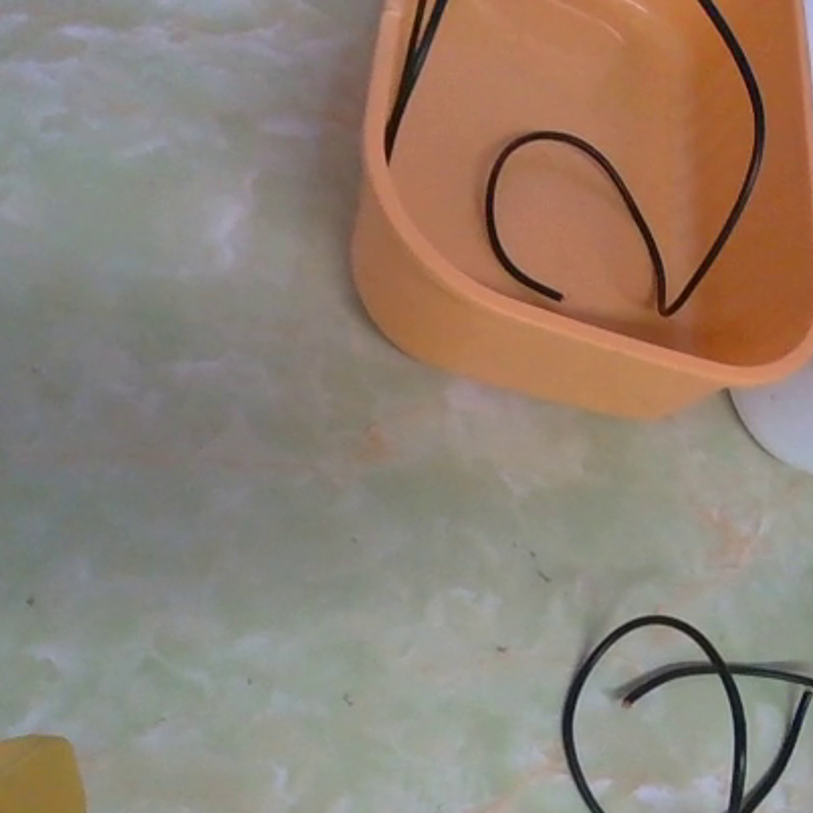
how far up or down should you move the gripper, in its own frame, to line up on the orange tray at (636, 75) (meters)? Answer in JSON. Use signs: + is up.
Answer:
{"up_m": 0.060}
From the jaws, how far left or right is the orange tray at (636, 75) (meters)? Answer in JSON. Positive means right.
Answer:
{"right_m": 0.071}
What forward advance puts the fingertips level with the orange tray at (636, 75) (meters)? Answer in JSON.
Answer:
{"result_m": 0.338}
